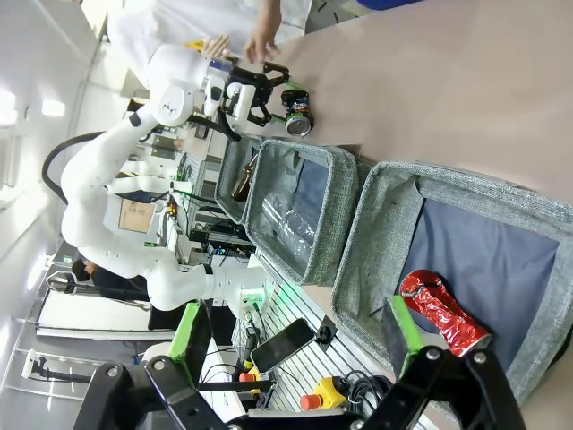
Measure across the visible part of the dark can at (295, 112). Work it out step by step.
Real size ≈ 5.7 cm
Opposite edges: (286, 114), (310, 110)
Size in pixels = √((310 − 286)² + (114 − 110)²) = 24 px
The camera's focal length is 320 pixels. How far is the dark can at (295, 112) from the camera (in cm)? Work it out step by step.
Distance = focal length × real size / size in pixels = 320 × 5.7 / 24 = 76.0 cm
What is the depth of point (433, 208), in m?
0.398
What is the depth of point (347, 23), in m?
0.651
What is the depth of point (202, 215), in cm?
266.2
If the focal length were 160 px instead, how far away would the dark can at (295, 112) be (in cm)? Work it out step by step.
Distance = focal length × real size / size in pixels = 160 × 5.7 / 24 = 38.0 cm
